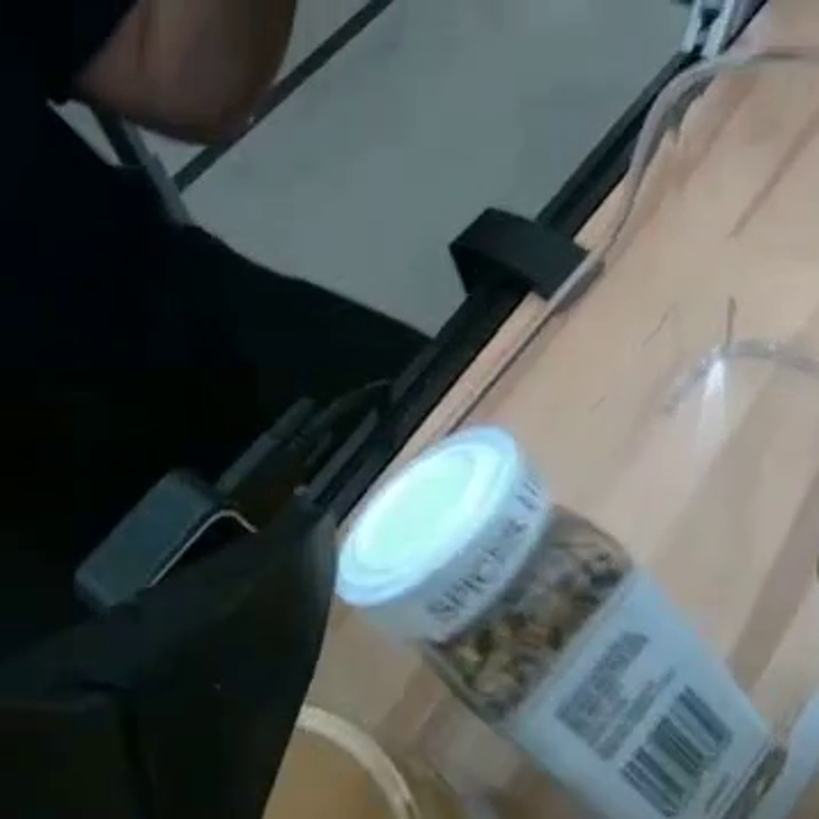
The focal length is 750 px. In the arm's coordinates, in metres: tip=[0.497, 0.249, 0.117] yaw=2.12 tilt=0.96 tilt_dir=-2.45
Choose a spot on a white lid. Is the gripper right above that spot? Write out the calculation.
White lid: pixel (439, 542)
Where the gripper would land: (636, 722)
Gap right in the picture ≈ -0.024 m
Gap up in the picture ≈ 0.005 m
Picture right, in the arm's axes = (cos(yaw), sin(yaw)) = (cos(2.12), sin(2.12)) = (-0.522, 0.853)
Picture up, in the arm's axes = (-sin(yaw), cos(yaw)) = (-0.853, -0.522)
Move = gap right · picture right + gap up · picture up = -0.024 · (-0.522, 0.853) + 0.005 · (-0.853, -0.522) = (0.008, -0.023) m
New position = tip + move = (0.497, 0.249) + (0.008, -0.023) = (0.505, 0.226) m
Length of the move = √(0.008² + (-0.023)²) = 0.024 m
Lined up (within 0.02 m)? 0.024 ≥ 0.02, so no
